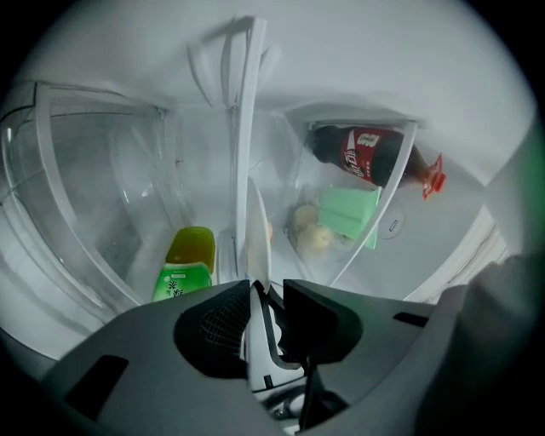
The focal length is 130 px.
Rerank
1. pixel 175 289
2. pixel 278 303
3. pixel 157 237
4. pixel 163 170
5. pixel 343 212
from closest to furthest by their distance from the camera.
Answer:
1. pixel 278 303
2. pixel 175 289
3. pixel 343 212
4. pixel 163 170
5. pixel 157 237

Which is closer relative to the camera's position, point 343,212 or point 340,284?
point 343,212

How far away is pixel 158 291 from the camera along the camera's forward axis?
162 mm

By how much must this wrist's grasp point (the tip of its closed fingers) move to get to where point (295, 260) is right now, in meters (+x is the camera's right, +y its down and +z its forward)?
(0.070, 0.080, 0.284)

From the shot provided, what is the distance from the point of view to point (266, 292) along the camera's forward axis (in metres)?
0.11

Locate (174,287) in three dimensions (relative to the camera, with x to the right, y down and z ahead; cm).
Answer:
(-16.8, 12.1, 17.7)

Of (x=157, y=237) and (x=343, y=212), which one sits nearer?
(x=343, y=212)

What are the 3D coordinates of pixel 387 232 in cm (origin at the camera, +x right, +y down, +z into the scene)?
(33.7, 4.0, 29.3)

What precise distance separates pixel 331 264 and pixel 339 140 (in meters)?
0.35

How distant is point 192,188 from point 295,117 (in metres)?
0.34

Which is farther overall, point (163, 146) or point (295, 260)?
point (295, 260)

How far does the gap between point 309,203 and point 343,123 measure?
0.812ft

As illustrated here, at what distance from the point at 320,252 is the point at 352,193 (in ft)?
0.66

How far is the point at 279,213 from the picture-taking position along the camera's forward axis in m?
0.46

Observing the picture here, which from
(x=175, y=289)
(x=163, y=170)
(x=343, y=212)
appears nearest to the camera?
(x=175, y=289)

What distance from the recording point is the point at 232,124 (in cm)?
26.4

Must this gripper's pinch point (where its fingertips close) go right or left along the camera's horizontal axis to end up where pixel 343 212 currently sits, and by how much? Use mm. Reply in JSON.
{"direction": "right", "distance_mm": 134}

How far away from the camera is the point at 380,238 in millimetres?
317

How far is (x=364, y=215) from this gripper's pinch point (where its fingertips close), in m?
0.18

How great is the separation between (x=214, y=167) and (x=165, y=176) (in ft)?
0.43

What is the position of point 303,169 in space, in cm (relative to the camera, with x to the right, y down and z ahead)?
(10.4, -15.4, 38.6)

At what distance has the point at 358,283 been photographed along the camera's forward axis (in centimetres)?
33.8

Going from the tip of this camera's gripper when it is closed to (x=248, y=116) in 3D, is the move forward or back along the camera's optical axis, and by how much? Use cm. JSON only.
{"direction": "back", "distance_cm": 5.2}

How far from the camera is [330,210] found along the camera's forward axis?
263 mm

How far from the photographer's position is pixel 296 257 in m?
0.40

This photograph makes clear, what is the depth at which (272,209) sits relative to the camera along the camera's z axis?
1.452ft

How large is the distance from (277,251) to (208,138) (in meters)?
0.38
